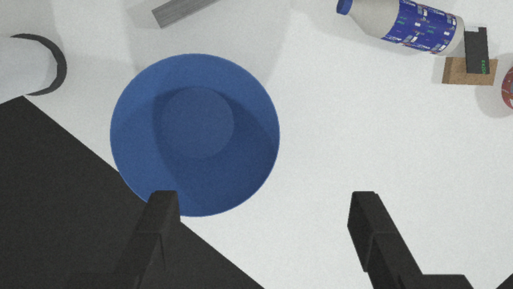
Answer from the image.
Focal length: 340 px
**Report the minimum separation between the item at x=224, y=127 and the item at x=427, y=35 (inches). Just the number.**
7.4

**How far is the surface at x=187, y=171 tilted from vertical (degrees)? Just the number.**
32

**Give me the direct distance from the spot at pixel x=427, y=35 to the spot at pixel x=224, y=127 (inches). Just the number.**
14.3

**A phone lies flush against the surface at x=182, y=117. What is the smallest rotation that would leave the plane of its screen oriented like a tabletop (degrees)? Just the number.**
0

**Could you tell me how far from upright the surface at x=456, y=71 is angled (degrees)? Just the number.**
90

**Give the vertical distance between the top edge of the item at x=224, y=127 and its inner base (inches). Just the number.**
4.8

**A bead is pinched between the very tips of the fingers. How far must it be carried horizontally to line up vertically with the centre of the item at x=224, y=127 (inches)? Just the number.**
2.0

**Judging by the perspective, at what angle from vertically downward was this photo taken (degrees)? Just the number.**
17

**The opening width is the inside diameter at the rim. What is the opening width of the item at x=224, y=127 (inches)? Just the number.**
8.9

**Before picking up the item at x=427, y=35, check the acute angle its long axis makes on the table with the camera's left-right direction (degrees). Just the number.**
14

